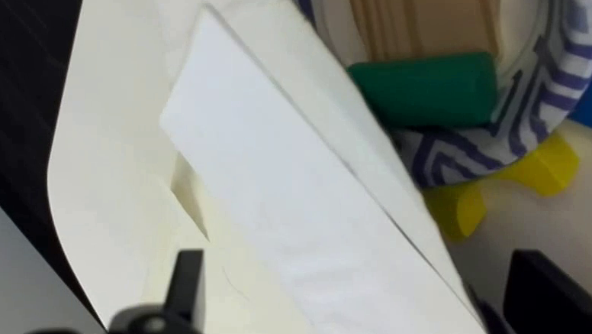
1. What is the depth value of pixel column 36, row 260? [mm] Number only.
2224
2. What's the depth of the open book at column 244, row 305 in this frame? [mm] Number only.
357
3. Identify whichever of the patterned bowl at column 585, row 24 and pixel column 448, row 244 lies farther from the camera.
pixel column 448, row 244
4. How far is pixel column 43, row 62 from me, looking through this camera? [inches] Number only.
74.0
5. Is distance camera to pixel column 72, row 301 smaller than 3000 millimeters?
Yes.
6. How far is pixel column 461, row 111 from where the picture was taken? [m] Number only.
0.241
